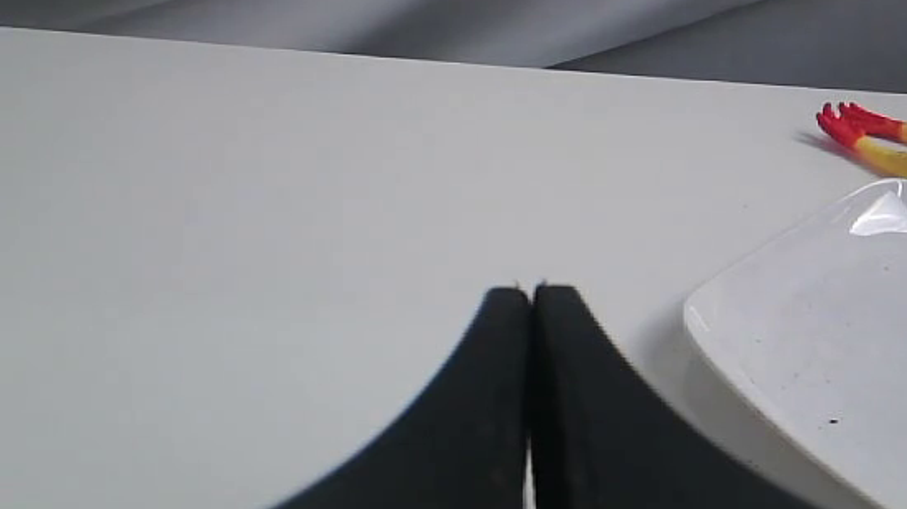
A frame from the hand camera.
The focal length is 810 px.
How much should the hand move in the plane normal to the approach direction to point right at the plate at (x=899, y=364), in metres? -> right by 0.175m and down by 0.153m
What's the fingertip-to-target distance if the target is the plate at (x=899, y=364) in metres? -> roughly 0.326m
